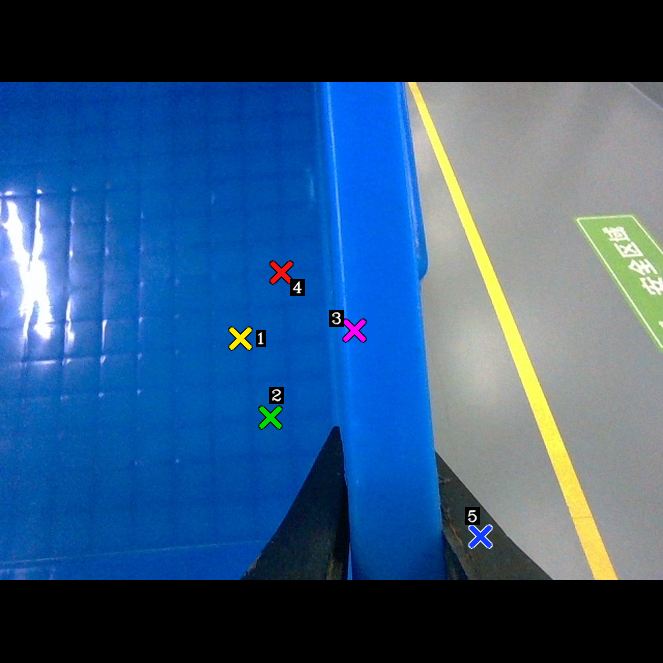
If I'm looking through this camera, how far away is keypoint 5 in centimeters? 6.8
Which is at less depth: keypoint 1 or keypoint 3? keypoint 3
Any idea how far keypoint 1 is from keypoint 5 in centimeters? 19.2
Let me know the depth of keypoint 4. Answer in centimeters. 24.9
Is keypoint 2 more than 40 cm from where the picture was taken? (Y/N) N
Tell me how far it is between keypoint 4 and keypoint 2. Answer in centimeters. 8.6
